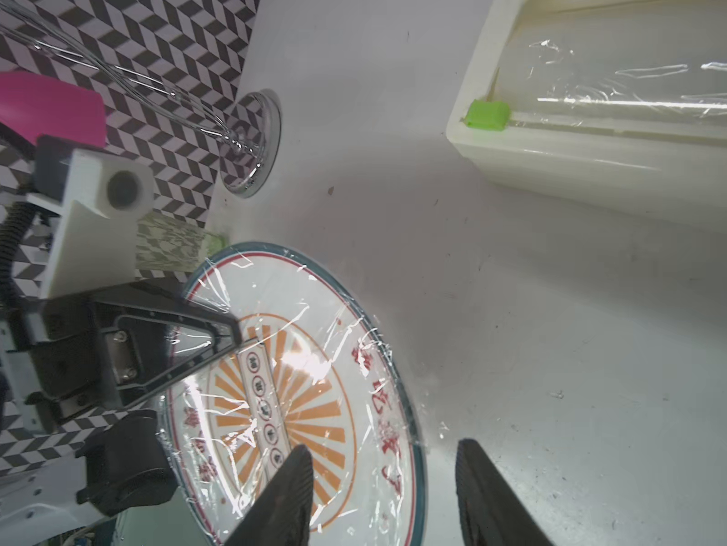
Find the difference in distance from the camera, pixel (369, 224) versus pixel (696, 224). (in centimeters) No need to be exact. Say it as you would aloud.

fourteen centimetres

Find the difference in distance from the camera, pixel (105, 474) versus pixel (635, 22). (in centimeters) No need to be exact. Say it as you would aloud.

eighteen centimetres

Find the difference in distance from the camera, pixel (446, 427) versus pixel (95, 341). (in centimeters) No need to be exact. Say it as you would aloud.

seven centimetres

Distance of pixel (220, 520) from the lens? (in centimeters) No need to be exact. Say it as you would aloud.

eighteen centimetres

How far apart, point to point, are pixel (105, 474) and pixel (635, 22)? (in centimeters) No need to be exact. Say it as you would aloud.

fifty-two centimetres

